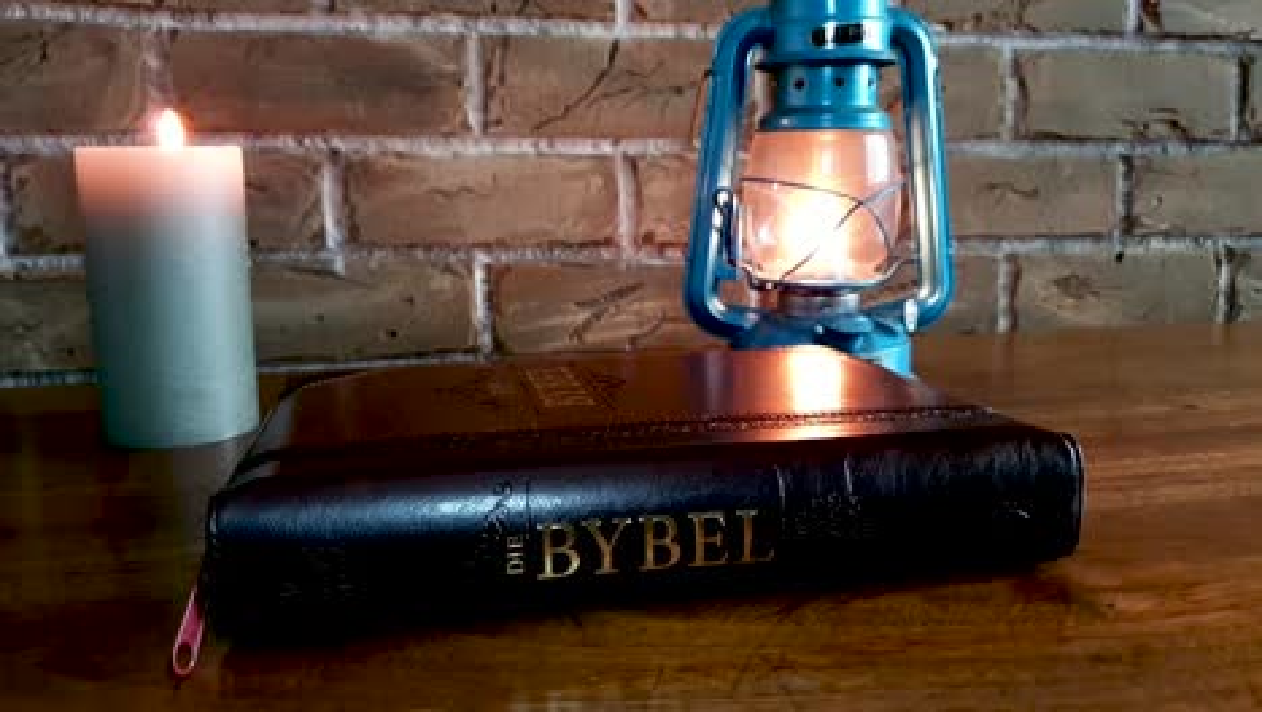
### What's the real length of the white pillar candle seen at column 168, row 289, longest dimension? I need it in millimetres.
About 90 millimetres

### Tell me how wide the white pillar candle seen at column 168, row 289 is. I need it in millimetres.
About 43 millimetres

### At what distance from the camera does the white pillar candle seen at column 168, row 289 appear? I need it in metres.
About 0.48 metres

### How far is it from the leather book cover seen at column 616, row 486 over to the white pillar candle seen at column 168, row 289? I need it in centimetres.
About 17 centimetres

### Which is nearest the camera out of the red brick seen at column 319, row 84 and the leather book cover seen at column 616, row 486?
The leather book cover

